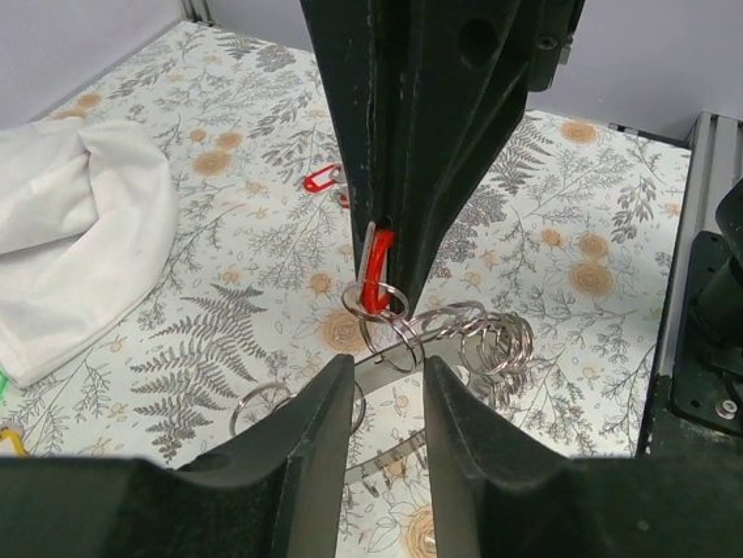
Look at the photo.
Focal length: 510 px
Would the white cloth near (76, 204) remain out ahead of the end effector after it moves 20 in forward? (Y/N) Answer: N
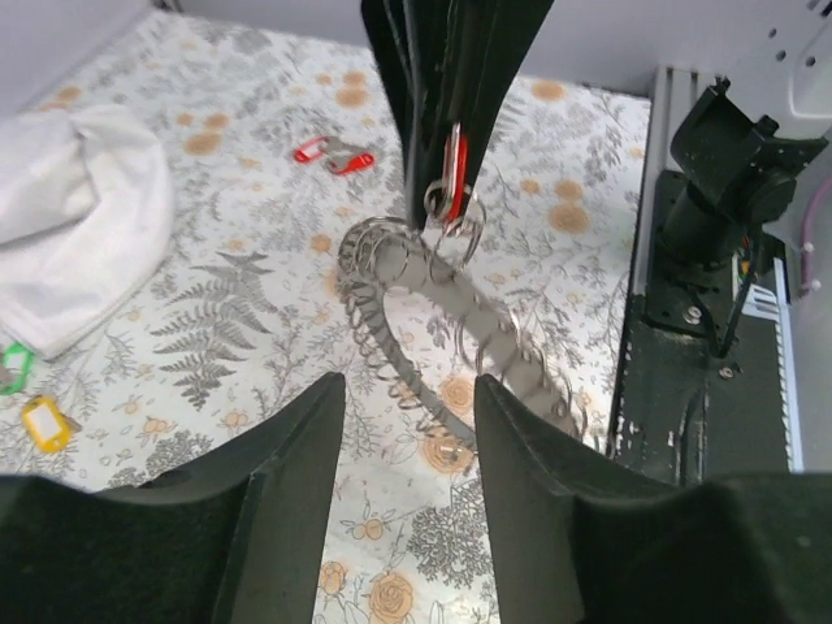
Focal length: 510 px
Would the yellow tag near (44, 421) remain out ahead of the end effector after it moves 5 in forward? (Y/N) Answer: N
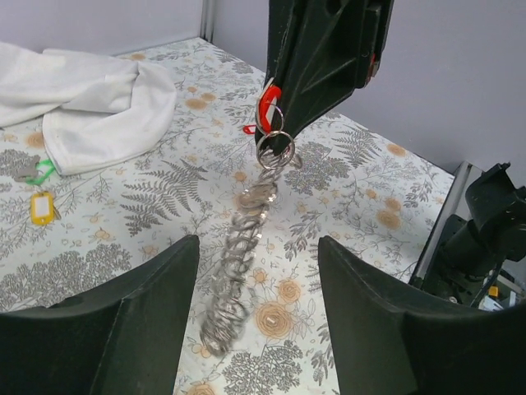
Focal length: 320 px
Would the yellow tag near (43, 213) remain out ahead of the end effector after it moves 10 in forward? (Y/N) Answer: N
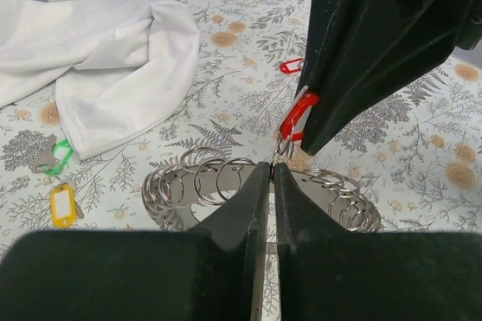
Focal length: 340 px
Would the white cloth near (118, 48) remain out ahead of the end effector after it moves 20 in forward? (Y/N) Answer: N
